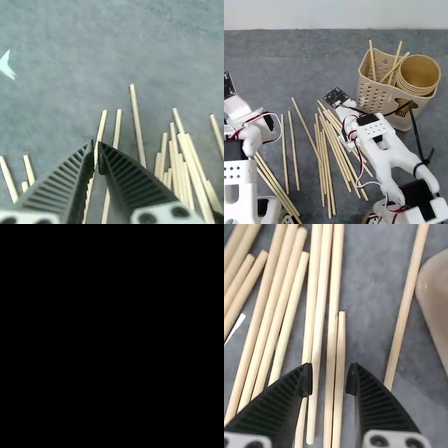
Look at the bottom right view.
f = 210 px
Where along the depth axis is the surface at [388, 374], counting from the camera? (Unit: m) Roughly 0.140m
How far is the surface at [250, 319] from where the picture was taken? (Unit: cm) Roughly 12.6cm
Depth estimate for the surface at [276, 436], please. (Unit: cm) Roughly 7.8cm
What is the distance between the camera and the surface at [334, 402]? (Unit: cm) Roughly 14.3cm
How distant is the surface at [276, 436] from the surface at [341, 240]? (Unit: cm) Roughly 10.3cm
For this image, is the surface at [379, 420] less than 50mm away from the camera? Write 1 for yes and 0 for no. 0
